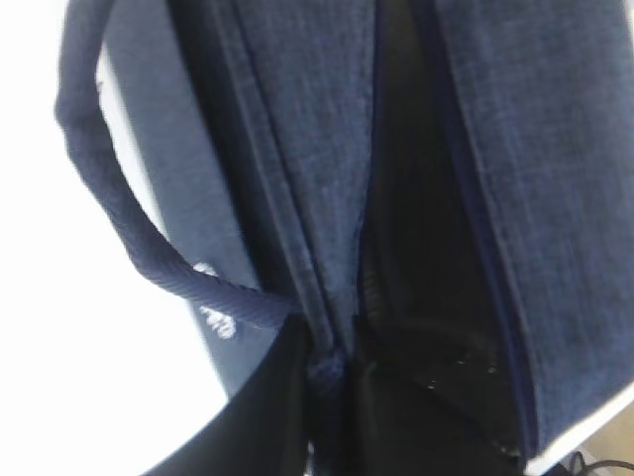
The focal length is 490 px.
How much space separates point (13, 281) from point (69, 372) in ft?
0.192

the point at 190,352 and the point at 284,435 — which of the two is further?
the point at 190,352

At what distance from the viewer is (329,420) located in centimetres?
9.3

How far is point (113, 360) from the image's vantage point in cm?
27.6

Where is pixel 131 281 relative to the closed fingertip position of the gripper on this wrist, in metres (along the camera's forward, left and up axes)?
(0.161, 0.109, 0.001)

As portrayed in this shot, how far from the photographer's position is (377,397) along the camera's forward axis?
0.267 ft

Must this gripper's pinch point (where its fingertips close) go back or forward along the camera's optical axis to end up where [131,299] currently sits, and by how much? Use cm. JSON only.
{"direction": "forward", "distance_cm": 16.1}

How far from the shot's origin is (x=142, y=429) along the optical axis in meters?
0.277

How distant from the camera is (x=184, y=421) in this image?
0.927 feet

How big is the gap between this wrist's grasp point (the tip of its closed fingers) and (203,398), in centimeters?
19.2

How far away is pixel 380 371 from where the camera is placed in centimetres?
8.9

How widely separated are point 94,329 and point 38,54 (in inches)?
6.25

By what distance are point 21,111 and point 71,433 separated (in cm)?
18.0

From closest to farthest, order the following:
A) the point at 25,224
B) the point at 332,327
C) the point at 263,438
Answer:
the point at 263,438, the point at 332,327, the point at 25,224

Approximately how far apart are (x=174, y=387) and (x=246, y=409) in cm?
22.7

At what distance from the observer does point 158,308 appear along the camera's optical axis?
28.3 cm

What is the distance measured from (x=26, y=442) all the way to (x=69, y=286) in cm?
8.5

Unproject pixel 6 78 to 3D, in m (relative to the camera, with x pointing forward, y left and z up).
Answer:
(0.274, 0.173, 0.080)

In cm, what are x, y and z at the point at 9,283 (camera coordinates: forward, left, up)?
(26.8, 16.7, -3.3)

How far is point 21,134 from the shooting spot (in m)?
0.274

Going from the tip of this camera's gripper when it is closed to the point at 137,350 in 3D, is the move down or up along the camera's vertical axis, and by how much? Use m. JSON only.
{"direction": "down", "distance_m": 0.038}

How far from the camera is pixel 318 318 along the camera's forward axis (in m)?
0.099

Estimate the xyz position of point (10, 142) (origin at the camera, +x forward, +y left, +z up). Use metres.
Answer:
(0.272, 0.170, 0.044)

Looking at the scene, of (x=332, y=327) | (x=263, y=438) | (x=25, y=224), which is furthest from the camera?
(x=25, y=224)

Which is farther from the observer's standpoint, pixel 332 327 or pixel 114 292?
pixel 114 292

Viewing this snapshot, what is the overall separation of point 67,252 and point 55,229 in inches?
0.56
